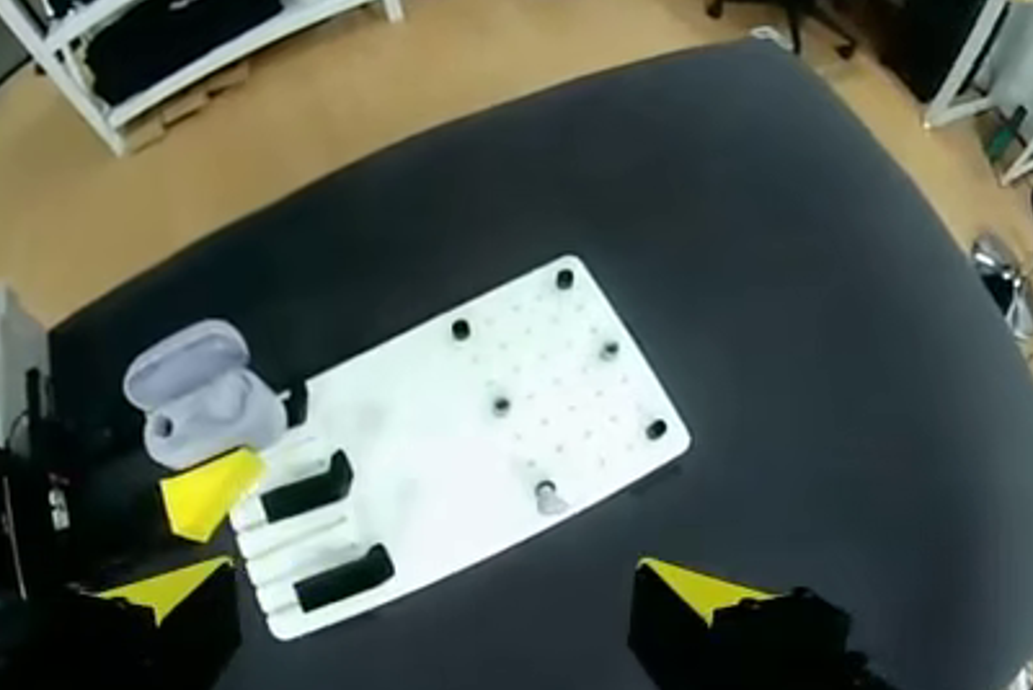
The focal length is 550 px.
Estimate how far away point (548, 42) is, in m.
1.518
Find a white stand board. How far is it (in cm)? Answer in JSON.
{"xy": [572, 329], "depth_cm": 36.2}
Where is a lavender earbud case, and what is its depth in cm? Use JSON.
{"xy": [202, 394], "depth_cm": 17.8}
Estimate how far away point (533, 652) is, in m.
0.301
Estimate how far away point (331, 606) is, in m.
0.321
